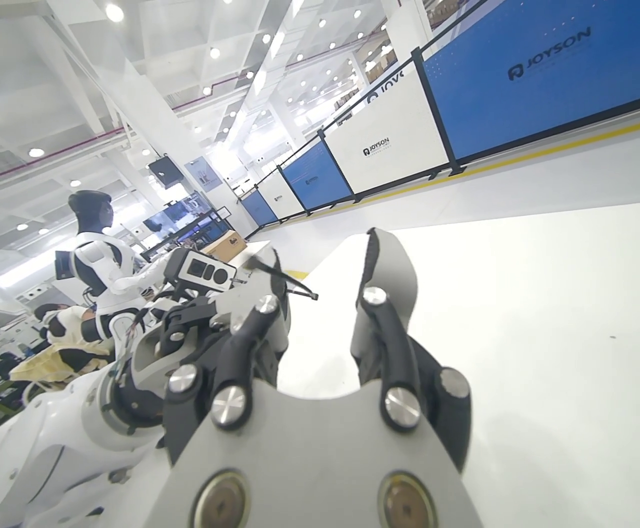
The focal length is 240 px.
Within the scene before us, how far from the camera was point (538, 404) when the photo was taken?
195 mm

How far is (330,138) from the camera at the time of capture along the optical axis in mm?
2829

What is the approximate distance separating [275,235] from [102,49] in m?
4.001

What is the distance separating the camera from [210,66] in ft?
15.991

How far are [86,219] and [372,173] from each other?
264.2cm

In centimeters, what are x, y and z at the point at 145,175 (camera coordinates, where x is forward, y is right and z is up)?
(517.3, -411.6, 180.8)

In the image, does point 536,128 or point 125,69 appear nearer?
point 536,128

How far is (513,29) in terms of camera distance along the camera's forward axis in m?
1.458

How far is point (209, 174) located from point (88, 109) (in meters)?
2.313

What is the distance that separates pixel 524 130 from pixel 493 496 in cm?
243.1

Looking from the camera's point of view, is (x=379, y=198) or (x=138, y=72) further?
(x=138, y=72)

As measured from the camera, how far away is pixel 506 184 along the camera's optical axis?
1.608 meters

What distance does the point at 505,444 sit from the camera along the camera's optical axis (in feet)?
0.610

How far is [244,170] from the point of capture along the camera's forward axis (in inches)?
233.54

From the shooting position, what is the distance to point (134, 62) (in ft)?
13.558

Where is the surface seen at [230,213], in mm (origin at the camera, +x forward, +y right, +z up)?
(4756, -1933, 852)

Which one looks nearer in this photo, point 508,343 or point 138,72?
point 508,343
